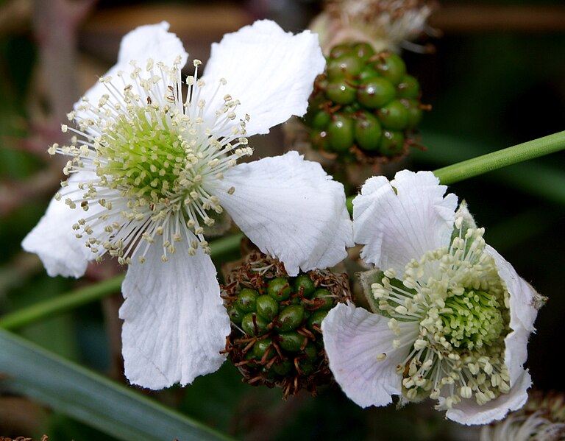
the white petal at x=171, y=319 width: 0.009 m
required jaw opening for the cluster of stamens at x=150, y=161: 0.015 m
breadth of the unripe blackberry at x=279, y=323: 0.011 m
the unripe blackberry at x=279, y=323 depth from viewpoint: 0.083 m
